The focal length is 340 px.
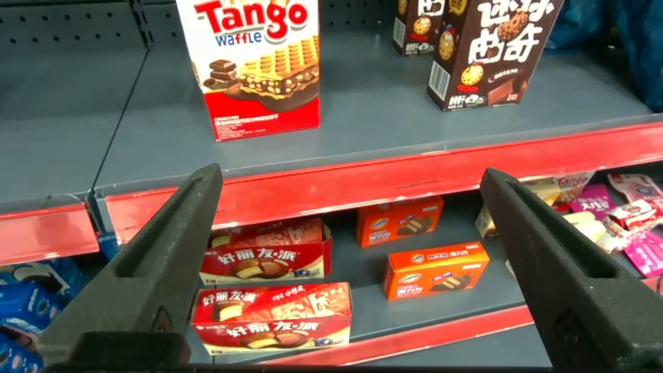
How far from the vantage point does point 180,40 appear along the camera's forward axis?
46.5 cm

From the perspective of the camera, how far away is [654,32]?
12.78 inches

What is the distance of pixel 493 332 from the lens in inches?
23.09

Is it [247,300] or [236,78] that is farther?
[247,300]

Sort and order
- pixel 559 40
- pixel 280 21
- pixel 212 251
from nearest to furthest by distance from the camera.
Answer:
pixel 280 21
pixel 559 40
pixel 212 251

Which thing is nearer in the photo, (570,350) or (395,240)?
(570,350)

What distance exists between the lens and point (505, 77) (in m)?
0.320

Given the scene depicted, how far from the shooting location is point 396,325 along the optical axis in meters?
0.579

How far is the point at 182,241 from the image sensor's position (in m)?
0.089

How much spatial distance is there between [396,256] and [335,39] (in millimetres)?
361

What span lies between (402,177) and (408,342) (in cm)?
39.0

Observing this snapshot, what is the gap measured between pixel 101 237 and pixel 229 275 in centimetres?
36.8

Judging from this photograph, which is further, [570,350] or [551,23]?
[551,23]

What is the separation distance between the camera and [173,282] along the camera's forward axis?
3.28 inches

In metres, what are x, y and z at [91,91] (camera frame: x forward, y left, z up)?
(0.370, 0.263, 0.108)

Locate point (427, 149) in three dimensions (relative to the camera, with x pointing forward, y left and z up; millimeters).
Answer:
(299, -88, 35)

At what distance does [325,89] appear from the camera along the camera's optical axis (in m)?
0.376

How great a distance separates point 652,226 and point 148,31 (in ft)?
2.916

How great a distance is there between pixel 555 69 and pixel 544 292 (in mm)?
416

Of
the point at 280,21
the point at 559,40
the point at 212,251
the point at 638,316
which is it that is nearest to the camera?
the point at 638,316

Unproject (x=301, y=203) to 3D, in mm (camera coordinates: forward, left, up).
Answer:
(295, 23, -13)

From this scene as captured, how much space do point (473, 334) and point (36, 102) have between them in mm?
702

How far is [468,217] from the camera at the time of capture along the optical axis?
29.25 inches
